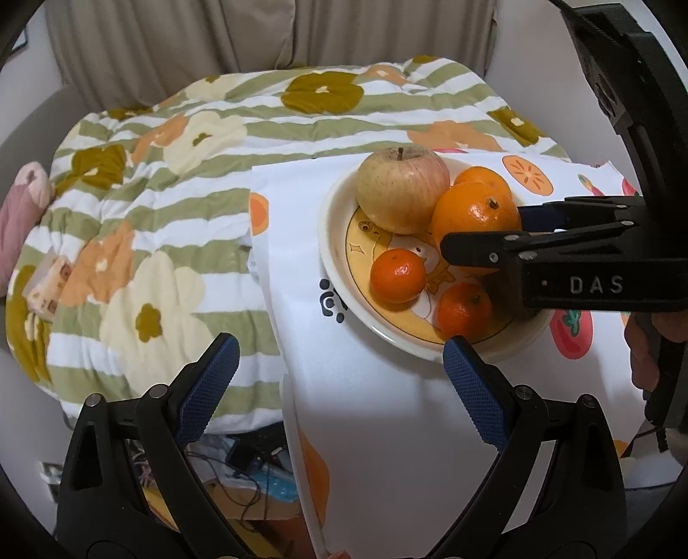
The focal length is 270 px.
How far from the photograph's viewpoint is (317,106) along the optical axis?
69.4cm

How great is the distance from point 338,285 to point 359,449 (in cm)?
10.4

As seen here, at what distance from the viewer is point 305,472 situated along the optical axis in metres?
0.11

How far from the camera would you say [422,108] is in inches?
26.29

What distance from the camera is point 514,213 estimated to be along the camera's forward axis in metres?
0.14

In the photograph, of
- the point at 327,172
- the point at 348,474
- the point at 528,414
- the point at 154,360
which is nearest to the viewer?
the point at 528,414

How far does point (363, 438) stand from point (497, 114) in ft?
3.49

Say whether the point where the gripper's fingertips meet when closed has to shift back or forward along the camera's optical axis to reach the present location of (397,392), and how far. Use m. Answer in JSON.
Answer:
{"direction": "forward", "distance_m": 0.022}

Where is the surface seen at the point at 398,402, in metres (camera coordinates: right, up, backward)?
(0.036, -0.089, -0.149)

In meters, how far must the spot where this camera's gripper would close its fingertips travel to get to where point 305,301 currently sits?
0.06

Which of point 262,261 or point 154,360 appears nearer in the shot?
point 262,261

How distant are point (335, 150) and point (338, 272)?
1.669 feet

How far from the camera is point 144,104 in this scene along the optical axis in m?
0.83

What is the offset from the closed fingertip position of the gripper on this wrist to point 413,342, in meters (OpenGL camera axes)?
(0.040, -0.010, -0.010)

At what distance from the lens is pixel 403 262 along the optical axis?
16.1 cm

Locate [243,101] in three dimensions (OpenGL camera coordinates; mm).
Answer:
(-324, 527, -709)

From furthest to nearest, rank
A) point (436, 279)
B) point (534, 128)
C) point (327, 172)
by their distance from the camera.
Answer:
1. point (534, 128)
2. point (327, 172)
3. point (436, 279)

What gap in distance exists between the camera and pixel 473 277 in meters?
0.19

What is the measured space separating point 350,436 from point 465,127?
0.80 meters

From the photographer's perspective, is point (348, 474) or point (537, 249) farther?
point (348, 474)

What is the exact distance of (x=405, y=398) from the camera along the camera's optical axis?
150 mm

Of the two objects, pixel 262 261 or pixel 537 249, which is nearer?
pixel 537 249

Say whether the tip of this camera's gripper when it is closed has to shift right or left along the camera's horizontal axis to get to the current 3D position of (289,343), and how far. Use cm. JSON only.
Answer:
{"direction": "left", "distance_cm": 3.4}

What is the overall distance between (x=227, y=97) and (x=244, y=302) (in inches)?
33.01

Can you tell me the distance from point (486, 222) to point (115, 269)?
623mm

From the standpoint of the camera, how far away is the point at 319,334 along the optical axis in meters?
0.17

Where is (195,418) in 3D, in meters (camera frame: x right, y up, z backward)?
(-0.049, -0.052, -0.067)
